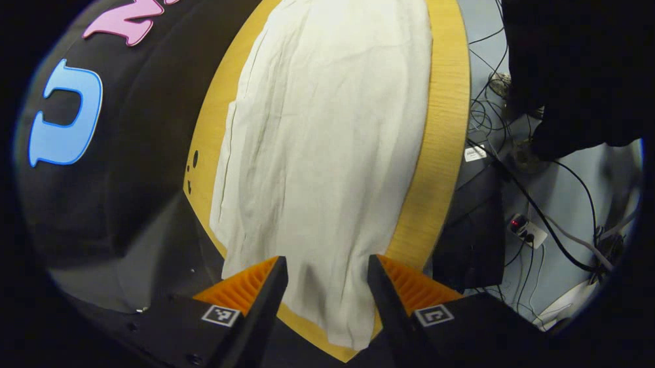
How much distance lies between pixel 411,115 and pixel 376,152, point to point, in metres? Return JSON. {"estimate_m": 0.041}
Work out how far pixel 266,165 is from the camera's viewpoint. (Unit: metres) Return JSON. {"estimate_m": 0.234}
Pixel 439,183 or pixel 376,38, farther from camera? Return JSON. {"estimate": "pixel 376,38"}
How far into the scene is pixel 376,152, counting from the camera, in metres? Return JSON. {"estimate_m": 0.150}
